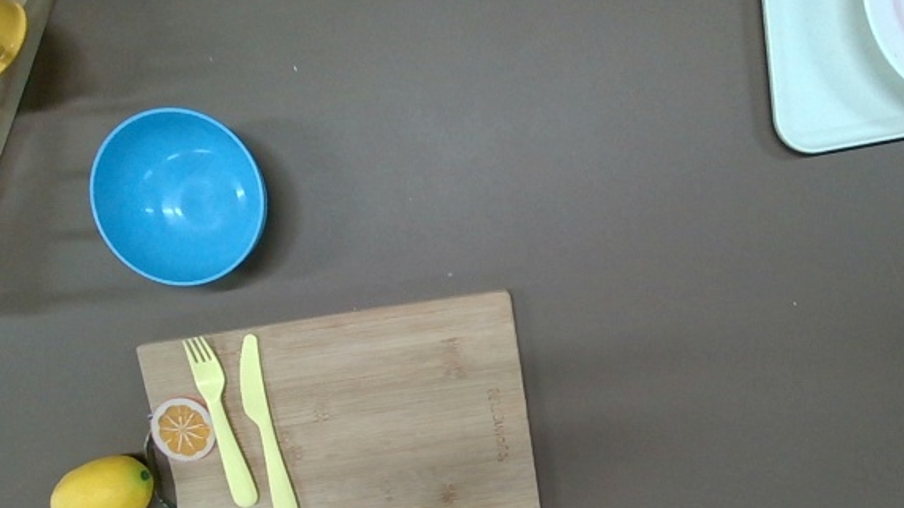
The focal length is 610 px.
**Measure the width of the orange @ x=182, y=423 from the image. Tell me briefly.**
I'd say 55 mm.

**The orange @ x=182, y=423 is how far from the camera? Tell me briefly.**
Looks like 538 mm.

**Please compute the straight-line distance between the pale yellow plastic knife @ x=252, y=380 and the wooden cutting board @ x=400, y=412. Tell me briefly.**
About 132 mm apart.

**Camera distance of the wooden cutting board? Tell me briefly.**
I'd estimate 543 mm.

